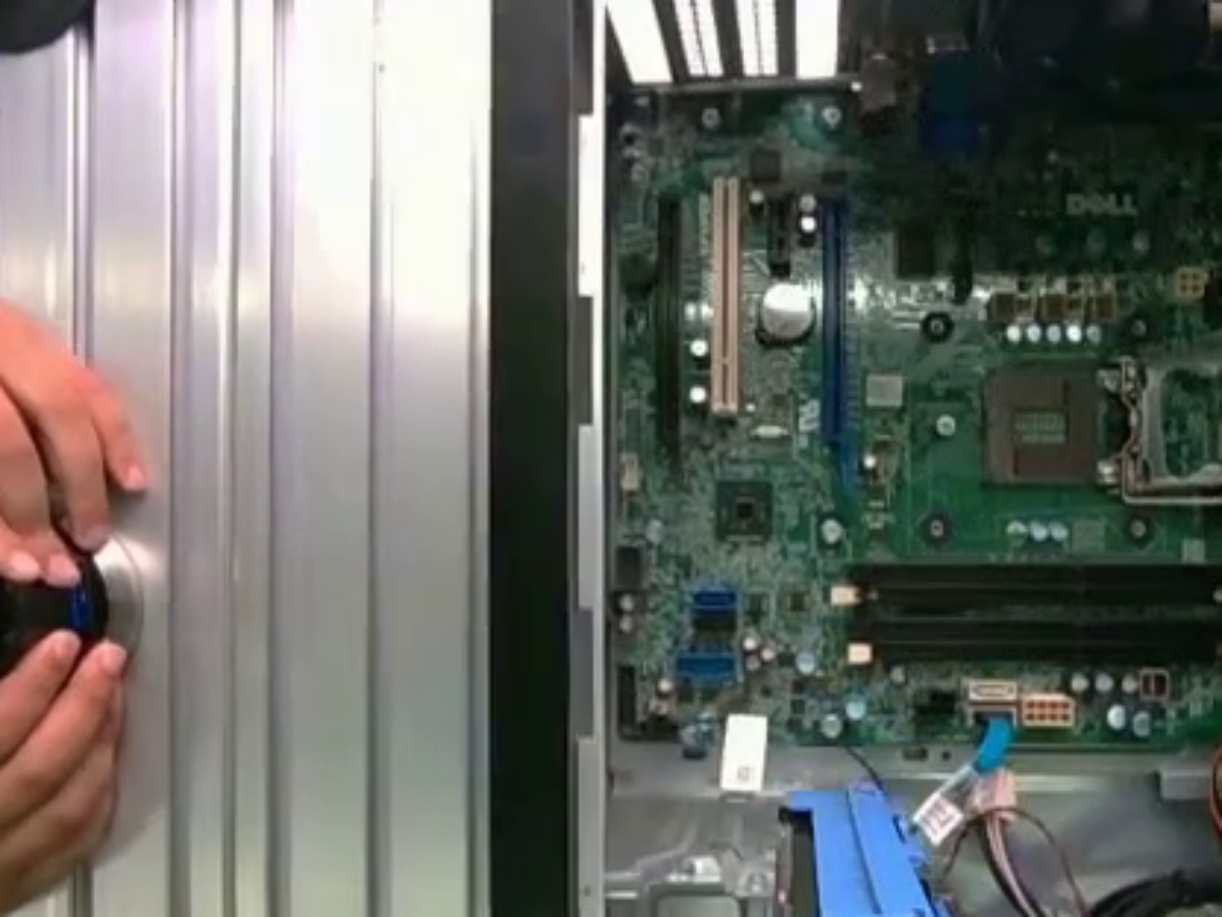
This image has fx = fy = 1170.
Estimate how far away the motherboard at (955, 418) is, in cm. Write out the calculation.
Real size ≈ 21.7 cm
Opposite edges: (953, 735), (957, 153)
Apparent size = √((957 − 953)² + (735 − 153)²) = 582 px
Depth = focal length × real size / apparent size = 1170 × 21.7 / 582 = 43.6 cm
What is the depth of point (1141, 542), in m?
0.434
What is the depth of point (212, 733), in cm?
45.9
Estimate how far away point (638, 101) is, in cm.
43.6
